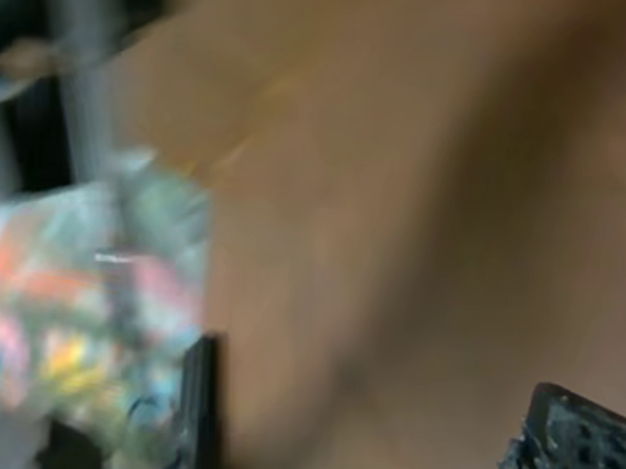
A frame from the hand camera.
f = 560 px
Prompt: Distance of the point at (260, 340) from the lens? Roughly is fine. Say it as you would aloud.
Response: Fifty-two centimetres

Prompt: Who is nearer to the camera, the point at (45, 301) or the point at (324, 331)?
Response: The point at (324, 331)

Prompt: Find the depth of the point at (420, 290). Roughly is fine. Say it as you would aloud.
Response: Thirty-eight centimetres

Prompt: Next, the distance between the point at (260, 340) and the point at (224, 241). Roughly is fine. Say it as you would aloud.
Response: Twenty-two centimetres

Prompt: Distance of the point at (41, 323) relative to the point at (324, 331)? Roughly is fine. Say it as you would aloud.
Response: Eighty-five centimetres

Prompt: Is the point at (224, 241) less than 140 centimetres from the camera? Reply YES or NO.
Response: YES

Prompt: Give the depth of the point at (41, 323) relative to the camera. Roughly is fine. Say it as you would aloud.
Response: One hundred six centimetres

